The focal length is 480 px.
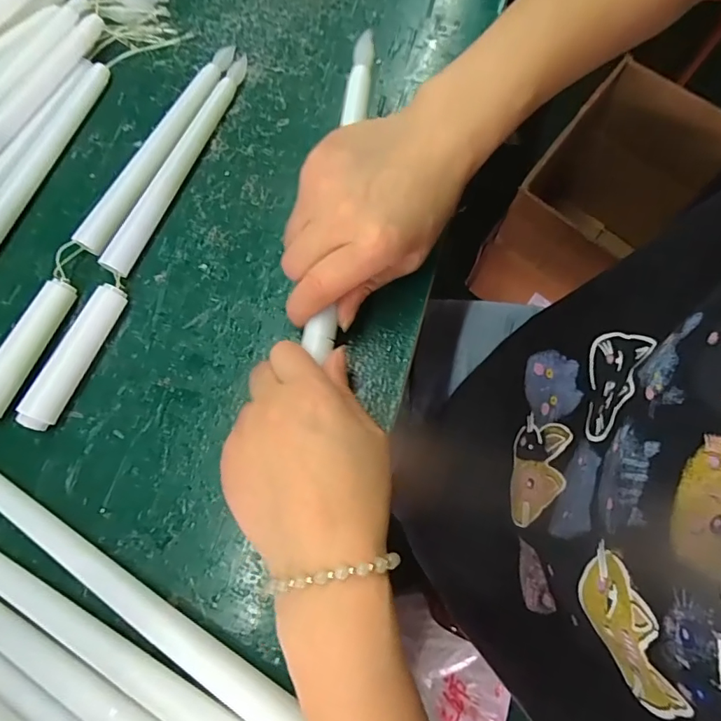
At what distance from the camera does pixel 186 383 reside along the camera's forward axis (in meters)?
0.277

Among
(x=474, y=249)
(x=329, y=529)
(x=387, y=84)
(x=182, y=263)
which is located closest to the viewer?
(x=329, y=529)

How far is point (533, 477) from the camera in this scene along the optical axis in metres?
0.383

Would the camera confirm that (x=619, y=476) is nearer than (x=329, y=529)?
No

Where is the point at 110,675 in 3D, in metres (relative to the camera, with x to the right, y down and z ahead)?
(-0.119, 0.150, 0.227)

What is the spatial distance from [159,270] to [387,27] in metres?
0.233

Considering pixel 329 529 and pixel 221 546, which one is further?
pixel 221 546

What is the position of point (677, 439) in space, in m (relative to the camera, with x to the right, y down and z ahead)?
(0.156, 0.039, 0.235)

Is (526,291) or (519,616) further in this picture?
(526,291)

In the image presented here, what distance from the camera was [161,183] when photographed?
29.8 centimetres

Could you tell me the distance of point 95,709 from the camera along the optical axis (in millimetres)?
221

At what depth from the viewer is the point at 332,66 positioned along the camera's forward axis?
33.0cm

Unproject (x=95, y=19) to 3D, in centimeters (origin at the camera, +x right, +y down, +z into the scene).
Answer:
(-17.6, -22.6, 31.6)

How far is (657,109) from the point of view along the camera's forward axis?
31.70 inches

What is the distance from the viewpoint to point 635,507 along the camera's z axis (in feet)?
0.802

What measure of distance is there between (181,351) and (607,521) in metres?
0.263

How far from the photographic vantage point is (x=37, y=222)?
30.1 centimetres

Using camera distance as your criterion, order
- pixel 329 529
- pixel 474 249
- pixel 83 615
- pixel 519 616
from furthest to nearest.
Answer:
pixel 474 249 > pixel 519 616 > pixel 83 615 > pixel 329 529

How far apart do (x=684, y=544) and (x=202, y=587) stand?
23.1 cm

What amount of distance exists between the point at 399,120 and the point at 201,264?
143 mm

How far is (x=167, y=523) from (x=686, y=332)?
294 mm

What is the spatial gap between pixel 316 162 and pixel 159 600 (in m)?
0.233

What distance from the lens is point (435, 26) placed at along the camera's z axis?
0.337m
